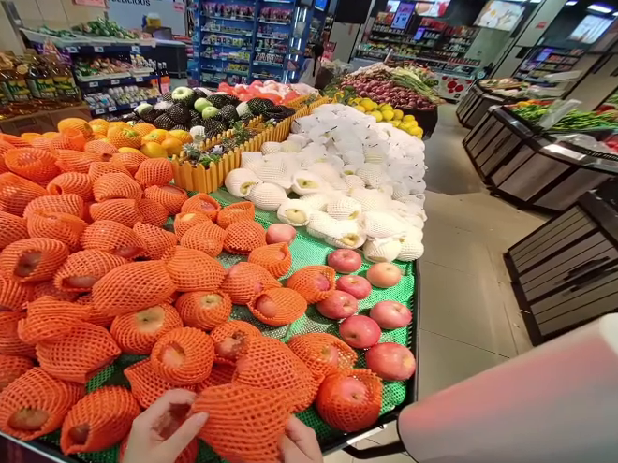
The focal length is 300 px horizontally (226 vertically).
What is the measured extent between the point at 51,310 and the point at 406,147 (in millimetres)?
1716

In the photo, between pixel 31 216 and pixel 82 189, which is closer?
pixel 31 216

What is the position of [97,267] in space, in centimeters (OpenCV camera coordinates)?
(-33.1, 7.3, 41.0)

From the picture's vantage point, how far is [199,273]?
0.476 meters

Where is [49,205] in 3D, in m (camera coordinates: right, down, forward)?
(-0.504, -0.069, 0.506)

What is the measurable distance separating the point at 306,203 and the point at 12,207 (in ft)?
2.199

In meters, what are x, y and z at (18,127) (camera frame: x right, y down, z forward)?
(-1.720, -0.827, 1.561)

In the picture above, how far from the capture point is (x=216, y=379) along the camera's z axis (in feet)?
1.316

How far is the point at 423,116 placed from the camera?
147.42 inches

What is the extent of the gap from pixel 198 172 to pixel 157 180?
11.2 cm

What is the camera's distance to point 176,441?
232 millimetres

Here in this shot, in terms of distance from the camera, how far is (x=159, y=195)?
0.714m

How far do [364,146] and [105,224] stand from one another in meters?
1.008

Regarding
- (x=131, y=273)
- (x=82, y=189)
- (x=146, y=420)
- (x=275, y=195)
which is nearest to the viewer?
(x=146, y=420)

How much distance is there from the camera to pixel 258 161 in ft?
2.847

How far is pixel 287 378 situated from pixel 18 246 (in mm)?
474

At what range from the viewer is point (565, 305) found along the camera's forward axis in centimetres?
224.8

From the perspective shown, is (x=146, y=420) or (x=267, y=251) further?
(x=267, y=251)

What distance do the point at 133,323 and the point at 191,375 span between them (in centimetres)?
13.5

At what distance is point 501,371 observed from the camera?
0.304 meters

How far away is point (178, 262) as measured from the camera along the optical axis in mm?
459

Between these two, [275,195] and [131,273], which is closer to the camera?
[131,273]

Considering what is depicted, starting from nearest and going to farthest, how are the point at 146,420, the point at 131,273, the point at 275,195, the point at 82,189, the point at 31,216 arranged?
the point at 146,420
the point at 131,273
the point at 31,216
the point at 82,189
the point at 275,195
